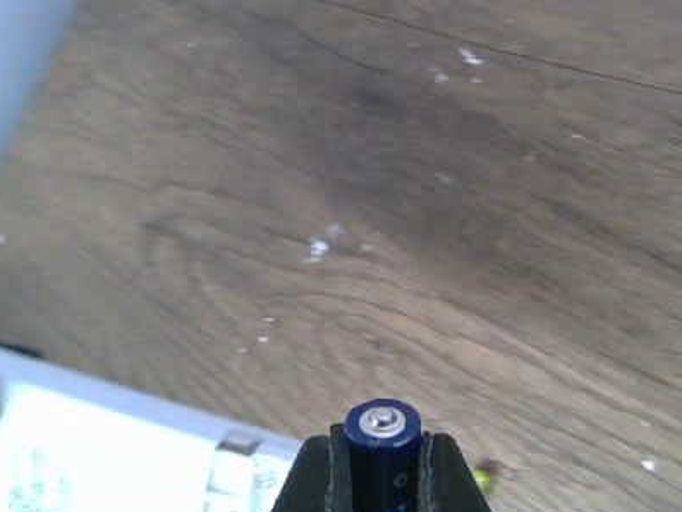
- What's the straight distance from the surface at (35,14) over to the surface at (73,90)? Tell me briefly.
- ~12.7 centimeters
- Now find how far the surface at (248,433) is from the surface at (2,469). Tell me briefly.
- Roughly 6.8 centimeters in a straight line.
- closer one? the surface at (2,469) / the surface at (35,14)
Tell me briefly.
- The surface at (2,469), it seems.
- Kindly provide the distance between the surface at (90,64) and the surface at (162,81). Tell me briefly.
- That's roughly 9.4 centimeters.
